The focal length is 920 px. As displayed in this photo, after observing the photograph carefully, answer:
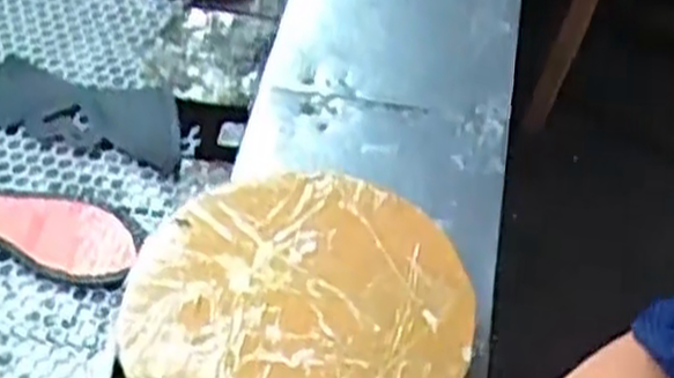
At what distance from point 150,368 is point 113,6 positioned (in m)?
0.493

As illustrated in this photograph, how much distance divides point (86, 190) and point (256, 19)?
0.880ft

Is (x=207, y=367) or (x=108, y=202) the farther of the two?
(x=108, y=202)

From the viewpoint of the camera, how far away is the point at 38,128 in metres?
0.879

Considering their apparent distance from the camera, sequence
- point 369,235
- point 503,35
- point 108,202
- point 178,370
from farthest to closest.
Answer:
point 503,35 > point 108,202 > point 369,235 > point 178,370

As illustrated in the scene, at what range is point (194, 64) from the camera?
3.094 feet

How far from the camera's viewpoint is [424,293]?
661 millimetres

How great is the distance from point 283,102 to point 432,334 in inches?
13.34

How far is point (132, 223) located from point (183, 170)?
7.1cm

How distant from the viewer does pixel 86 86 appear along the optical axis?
0.908m

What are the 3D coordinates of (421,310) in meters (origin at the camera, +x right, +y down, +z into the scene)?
(0.060, 0.086, 0.652)

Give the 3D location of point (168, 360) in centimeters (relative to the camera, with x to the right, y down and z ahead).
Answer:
(-11.2, 11.4, 63.4)

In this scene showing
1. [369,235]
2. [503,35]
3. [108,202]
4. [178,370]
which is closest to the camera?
[178,370]

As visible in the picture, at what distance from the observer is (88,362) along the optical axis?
0.740 meters

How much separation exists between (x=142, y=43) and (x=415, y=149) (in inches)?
12.82

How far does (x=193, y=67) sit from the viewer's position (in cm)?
94.0

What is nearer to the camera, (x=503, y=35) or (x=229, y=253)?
(x=229, y=253)

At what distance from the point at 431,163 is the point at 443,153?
0.017 meters

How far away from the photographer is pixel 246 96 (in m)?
0.906

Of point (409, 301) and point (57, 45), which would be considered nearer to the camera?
point (409, 301)

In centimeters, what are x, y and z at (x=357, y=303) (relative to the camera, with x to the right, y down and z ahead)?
(1.5, 8.1, 65.3)

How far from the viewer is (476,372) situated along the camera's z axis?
0.700 m

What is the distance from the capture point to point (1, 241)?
0.801 meters
